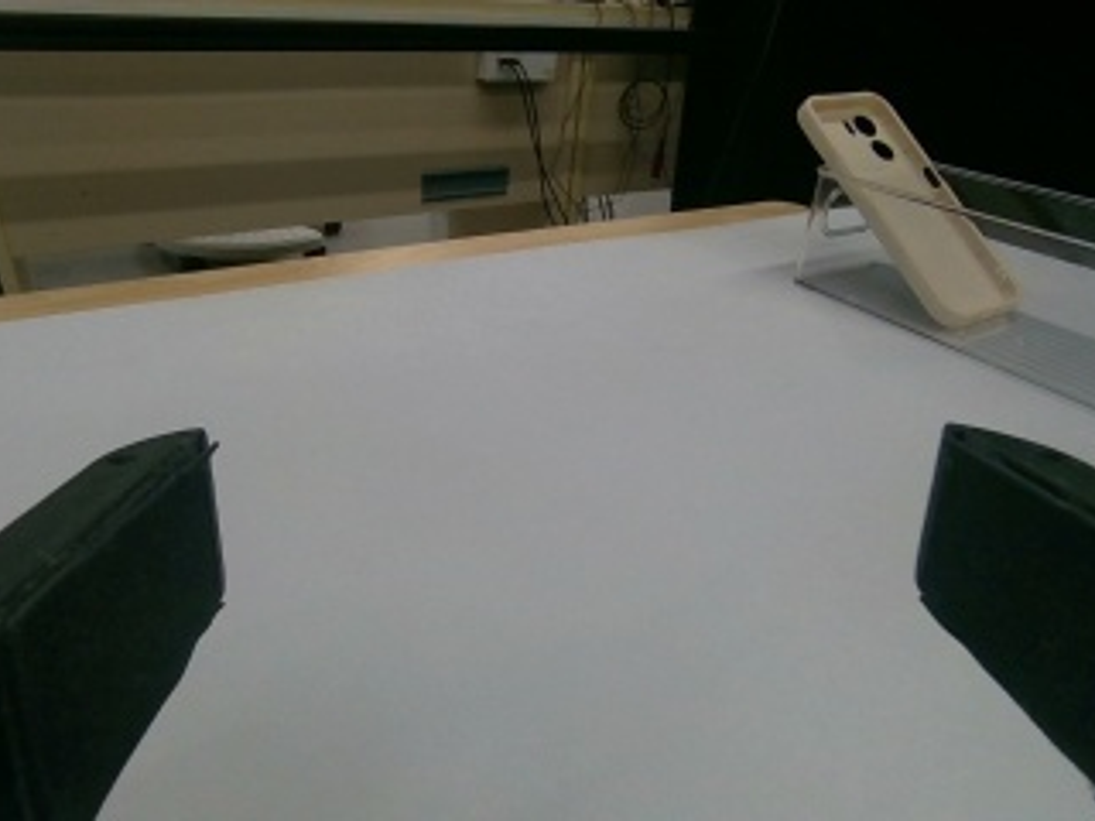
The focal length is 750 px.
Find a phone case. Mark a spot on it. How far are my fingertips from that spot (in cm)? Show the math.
Where the fingertips would meet: at (553, 460), depth ≈ 11.4 cm
Phone case: at (959, 282), depth ≈ 43.6 cm
Forward = object depth − fingertip depth = 43.6 − 11.4 = 32.2 cm
Right of the fingertips ≈ 26.8 cm
Down from the fingertips ≈ -8.4 cm
Total distance = √(forward² + right² + down²) = √(32.2² + 26.8² + (-8.4)²) = 42.7 cm
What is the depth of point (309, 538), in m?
0.245
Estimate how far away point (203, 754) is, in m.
0.177
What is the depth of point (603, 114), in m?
1.680
